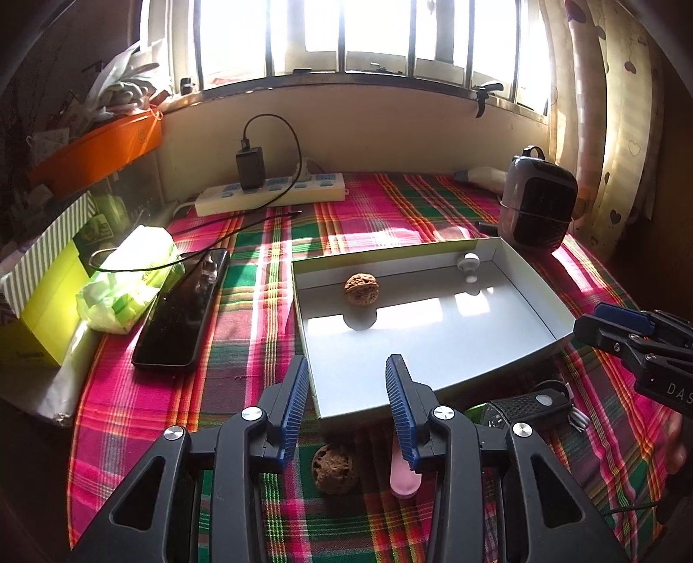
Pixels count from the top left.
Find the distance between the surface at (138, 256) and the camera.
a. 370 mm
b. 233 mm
b. 233 mm
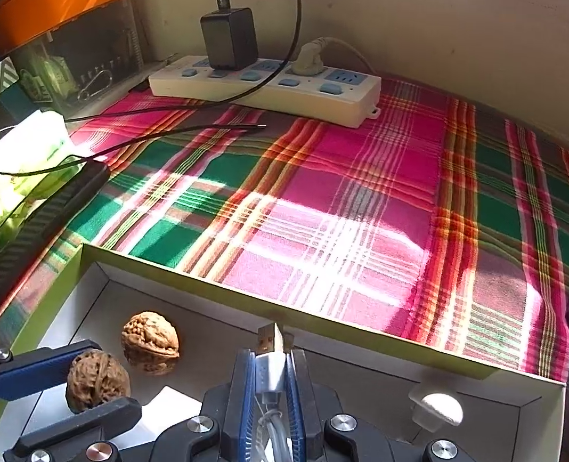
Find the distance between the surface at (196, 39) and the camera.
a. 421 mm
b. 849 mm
a. 421 mm
